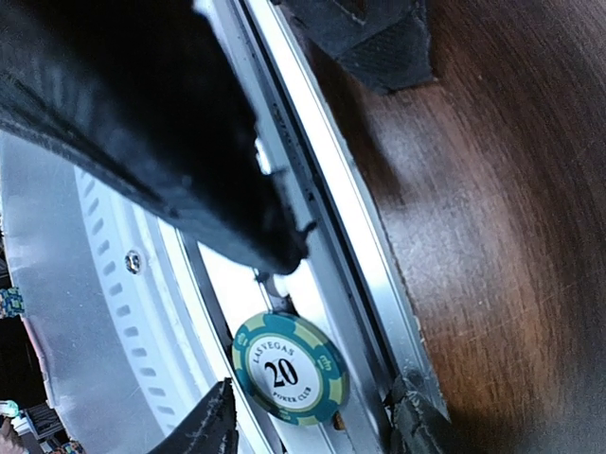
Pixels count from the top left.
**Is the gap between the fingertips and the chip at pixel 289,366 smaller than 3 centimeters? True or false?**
True

